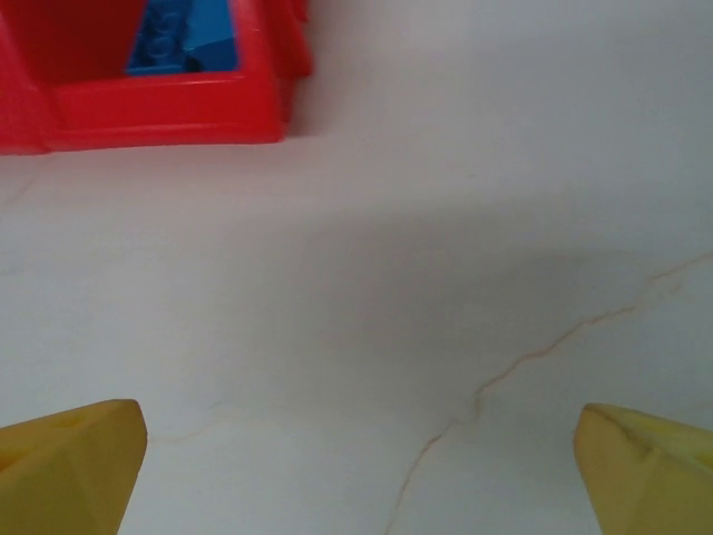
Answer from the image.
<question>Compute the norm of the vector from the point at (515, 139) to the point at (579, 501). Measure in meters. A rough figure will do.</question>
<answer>0.14</answer>
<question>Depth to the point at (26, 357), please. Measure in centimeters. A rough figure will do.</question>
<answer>21</answer>
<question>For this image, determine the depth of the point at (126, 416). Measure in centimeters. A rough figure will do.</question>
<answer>9</answer>
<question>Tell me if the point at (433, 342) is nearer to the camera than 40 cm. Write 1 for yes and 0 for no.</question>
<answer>1</answer>
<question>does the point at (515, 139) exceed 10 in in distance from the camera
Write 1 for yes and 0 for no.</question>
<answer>0</answer>
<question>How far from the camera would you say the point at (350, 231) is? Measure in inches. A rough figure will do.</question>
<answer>7</answer>
